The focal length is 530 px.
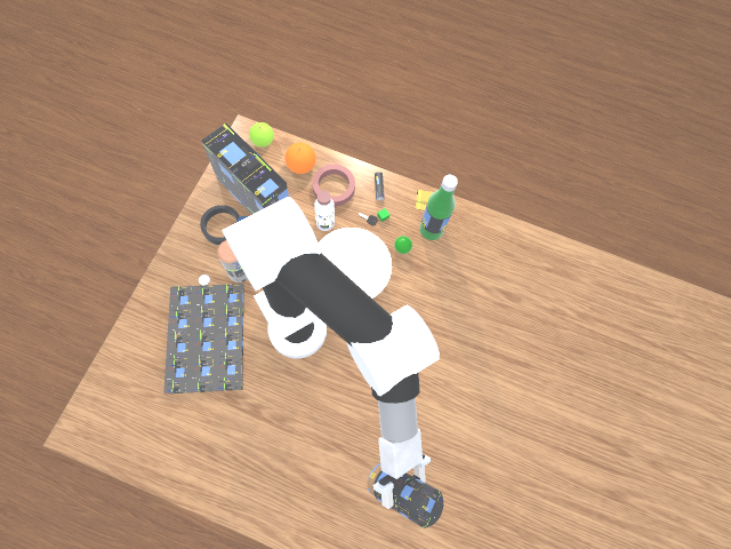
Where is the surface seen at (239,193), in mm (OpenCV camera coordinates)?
(-294, -187, 1244)

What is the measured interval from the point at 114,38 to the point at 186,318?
63.63 inches

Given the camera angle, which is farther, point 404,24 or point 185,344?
point 404,24

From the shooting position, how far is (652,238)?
2.020 m

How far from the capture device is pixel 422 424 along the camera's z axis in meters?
1.148

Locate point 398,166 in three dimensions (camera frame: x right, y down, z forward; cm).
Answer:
(12.6, -41.8, 207.2)

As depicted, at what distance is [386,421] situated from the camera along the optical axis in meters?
0.822

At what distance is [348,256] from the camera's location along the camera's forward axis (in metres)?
1.268

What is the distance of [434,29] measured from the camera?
2.319 metres

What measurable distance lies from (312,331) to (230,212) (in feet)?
1.198

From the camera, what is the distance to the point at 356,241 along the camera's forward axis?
1260 millimetres

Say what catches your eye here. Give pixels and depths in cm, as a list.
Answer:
- jar (411, 498): 83.5 cm
- book (205, 339): 117.8 cm

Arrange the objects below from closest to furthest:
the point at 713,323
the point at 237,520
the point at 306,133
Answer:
the point at 237,520 < the point at 713,323 < the point at 306,133

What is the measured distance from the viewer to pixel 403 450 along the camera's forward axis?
837 millimetres

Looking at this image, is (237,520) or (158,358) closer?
(237,520)

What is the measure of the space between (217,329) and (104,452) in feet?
1.084

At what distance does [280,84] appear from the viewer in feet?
7.145

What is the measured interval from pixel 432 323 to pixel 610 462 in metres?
0.477
